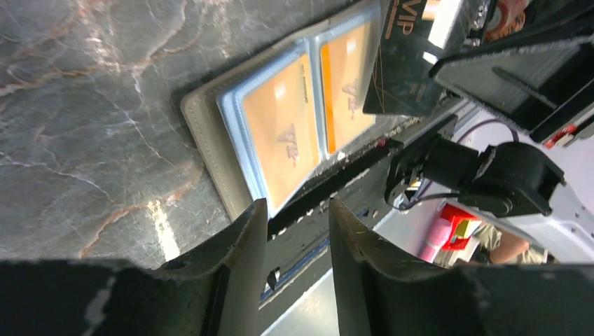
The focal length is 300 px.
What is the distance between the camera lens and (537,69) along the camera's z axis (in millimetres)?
193

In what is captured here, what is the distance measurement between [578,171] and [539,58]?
1.764 ft

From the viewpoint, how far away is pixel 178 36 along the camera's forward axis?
0.12 m

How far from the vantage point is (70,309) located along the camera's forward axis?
0.03 meters

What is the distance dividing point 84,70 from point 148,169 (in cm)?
4.9

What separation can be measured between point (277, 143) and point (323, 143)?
5.4 cm

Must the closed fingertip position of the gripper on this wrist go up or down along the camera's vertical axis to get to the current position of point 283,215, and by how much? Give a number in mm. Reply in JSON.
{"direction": "down", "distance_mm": 20}

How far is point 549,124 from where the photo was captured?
0.20 meters

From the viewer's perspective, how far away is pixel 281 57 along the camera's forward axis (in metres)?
0.16

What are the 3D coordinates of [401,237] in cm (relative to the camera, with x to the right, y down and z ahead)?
(18.6, 12.7, 56.5)

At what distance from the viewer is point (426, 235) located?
0.75 m

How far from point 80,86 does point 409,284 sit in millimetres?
122

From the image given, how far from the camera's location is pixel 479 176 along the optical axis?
0.36 metres

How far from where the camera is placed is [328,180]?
285 mm

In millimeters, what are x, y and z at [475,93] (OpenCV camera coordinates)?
(119, -52, 208)

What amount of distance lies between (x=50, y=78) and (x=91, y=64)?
13mm

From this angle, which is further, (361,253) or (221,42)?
(221,42)

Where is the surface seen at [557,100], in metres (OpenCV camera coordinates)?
(0.166, -0.045, 0.195)

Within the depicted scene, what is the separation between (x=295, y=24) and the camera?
6.64 inches

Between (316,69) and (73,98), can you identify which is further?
(316,69)

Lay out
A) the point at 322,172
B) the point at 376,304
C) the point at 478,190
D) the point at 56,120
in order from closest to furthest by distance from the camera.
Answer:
1. the point at 376,304
2. the point at 56,120
3. the point at 322,172
4. the point at 478,190

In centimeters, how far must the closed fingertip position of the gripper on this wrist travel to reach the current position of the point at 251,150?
3.8

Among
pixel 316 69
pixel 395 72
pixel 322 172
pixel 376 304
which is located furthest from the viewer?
pixel 322 172

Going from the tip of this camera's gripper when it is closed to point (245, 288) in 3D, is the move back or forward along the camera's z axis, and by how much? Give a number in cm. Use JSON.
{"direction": "back", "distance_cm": 6.5}

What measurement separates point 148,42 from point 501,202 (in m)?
0.38

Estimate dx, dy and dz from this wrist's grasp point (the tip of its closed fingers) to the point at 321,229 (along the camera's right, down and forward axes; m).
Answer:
(0.021, 0.042, 0.151)

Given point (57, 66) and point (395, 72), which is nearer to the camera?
point (57, 66)
